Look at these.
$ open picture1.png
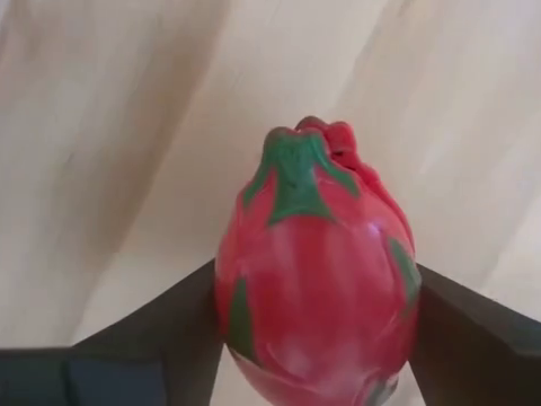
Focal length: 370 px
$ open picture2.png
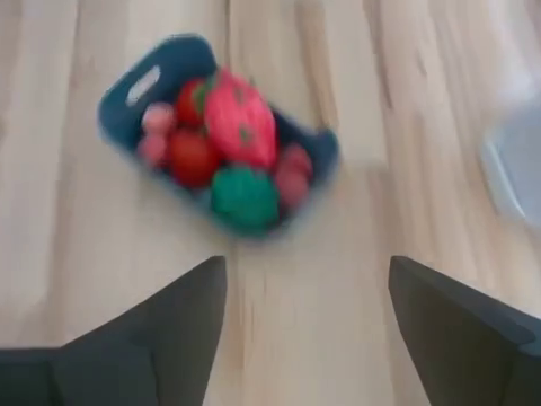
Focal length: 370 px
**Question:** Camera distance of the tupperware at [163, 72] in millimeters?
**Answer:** Depth: 272mm.

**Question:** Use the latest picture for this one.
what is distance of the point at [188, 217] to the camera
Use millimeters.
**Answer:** I'd say 285mm.

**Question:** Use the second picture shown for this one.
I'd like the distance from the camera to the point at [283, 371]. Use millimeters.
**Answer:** 259mm from the camera.

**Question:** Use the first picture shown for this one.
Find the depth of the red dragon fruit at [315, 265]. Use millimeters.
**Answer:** About 71mm.

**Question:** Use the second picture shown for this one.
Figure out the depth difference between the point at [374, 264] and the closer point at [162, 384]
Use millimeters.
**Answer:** Close to 226mm.

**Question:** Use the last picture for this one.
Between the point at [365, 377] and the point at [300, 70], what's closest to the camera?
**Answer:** The point at [365, 377] is nearer the lens.

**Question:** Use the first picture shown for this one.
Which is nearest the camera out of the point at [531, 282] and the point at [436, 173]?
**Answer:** The point at [436, 173].

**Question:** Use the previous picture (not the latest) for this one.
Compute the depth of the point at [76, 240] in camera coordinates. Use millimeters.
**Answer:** Somewhere near 115mm.

